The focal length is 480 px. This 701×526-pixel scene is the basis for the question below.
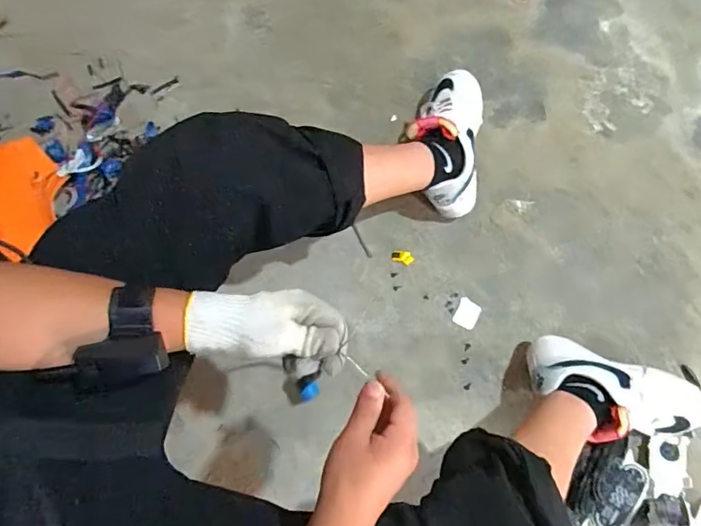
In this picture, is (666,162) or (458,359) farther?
(666,162)

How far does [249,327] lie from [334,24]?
837 millimetres

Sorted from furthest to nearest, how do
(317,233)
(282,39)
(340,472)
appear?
(282,39), (317,233), (340,472)

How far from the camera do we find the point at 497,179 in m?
0.91

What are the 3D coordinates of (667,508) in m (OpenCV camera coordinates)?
(0.483, 0.374, 0.736)

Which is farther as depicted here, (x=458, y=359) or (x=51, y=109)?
(x=51, y=109)

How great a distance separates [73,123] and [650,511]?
118.1 cm

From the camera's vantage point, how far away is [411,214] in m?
0.90

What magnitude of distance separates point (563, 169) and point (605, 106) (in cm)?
16.8

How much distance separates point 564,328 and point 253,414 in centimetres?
55.3

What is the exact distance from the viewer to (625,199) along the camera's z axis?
3.031 ft

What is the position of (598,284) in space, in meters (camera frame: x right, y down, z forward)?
(0.442, 0.039, 0.861)

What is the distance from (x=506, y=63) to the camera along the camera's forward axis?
99.0 centimetres

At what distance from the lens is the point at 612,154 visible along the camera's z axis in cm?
94.9

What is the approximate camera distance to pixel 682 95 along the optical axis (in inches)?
39.04

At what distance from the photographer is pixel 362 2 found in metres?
1.04

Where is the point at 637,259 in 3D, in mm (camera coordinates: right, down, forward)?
(522, -6, 881)

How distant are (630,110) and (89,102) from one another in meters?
1.06

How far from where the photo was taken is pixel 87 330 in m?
0.43

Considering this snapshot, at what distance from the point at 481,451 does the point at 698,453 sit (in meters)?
0.52

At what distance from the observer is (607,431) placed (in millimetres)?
699

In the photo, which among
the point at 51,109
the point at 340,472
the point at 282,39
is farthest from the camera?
the point at 282,39

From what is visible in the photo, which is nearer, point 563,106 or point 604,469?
point 604,469
